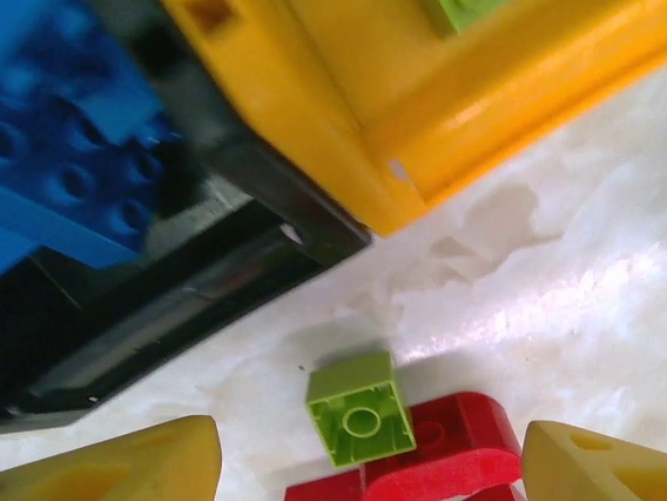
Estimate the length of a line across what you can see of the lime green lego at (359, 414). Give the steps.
True size ≈ 3.7 cm
Endpoints: (342, 361), (374, 459)
Size in the image = √((374 − 342)² + (459 − 361)²) = 103 px
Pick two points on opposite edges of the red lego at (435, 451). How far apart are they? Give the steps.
True size ≈ 5.8 cm
Endpoints: (363, 471), (513, 430)
Size in the image = √((513 − 363)² + (471 − 430)²) = 156 px
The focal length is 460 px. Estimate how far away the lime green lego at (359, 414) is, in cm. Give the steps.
Distance = focal length × true size / size in the image = 460 × 3.7 / 103 = 16.5 cm
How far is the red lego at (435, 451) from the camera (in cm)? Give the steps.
Distance = focal length × true size / size in the image = 460 × 5.8 / 156 = 17.1 cm
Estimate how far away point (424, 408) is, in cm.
18.4
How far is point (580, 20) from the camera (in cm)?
10.1
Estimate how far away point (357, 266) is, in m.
0.165
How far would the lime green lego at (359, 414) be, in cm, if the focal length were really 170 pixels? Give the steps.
Distance = focal length × true size / size in the image = 170 × 3.7 / 103 = 6.1 cm
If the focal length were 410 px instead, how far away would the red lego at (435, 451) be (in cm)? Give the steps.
Distance = focal length × true size / size in the image = 410 × 5.8 / 156 = 15.2 cm
